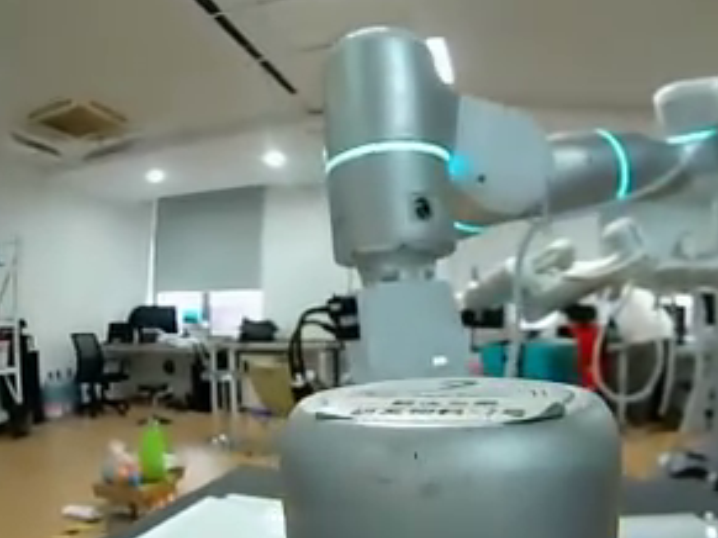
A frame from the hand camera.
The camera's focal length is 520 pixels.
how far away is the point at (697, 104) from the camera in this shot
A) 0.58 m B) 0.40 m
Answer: A
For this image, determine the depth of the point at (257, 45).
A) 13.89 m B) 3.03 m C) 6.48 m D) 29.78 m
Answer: B
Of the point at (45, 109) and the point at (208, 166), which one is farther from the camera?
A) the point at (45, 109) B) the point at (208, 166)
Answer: B
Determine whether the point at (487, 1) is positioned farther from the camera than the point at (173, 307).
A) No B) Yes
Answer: A
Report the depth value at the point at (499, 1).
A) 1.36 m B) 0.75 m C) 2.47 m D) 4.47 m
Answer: C
